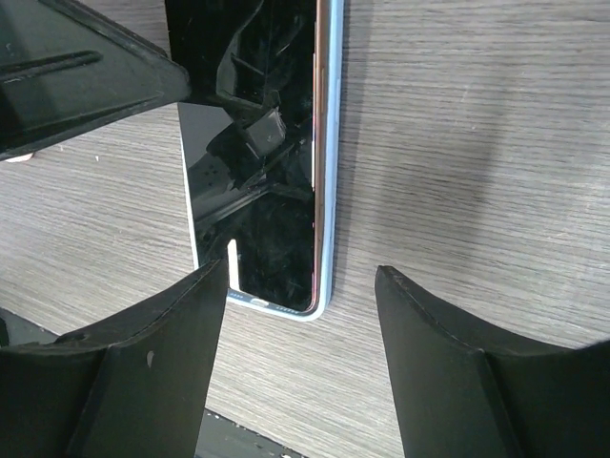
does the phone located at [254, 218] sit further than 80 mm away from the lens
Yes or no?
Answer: yes
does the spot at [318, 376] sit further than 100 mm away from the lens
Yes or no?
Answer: yes
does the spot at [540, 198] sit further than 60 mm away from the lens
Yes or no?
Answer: yes
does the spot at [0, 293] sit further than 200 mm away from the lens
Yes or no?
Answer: yes
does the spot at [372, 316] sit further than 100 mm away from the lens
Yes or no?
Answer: yes
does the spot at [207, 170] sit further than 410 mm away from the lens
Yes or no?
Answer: no
